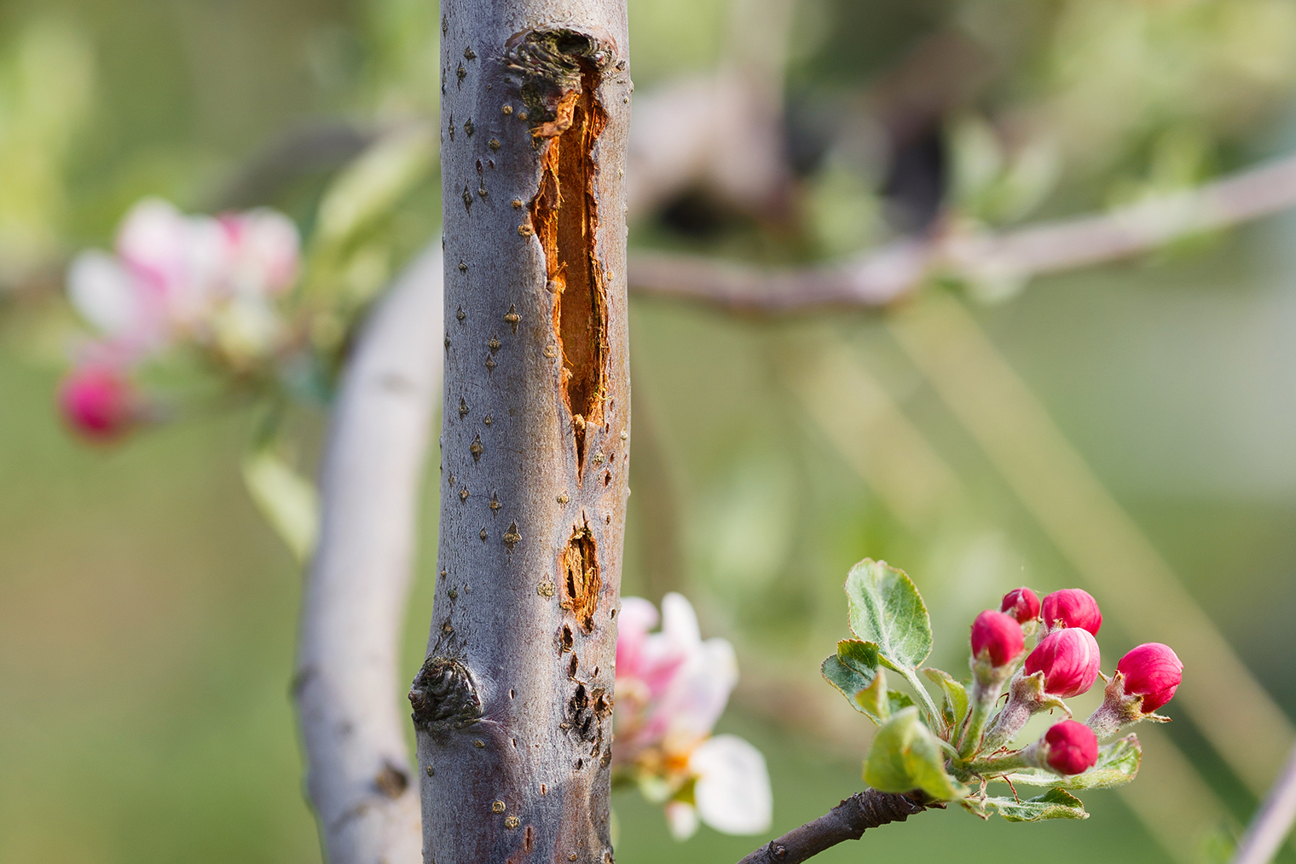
the vertical crack at (568, 210) z-depth (cm):
22.6
the vertical crack at (568, 210) estimated length (cm):
6.8
true width of the vertical crack at (568, 210) (cm):
1.0
the white and pink blossom at (683, 723) tip-to-tip length (cm):
5.1
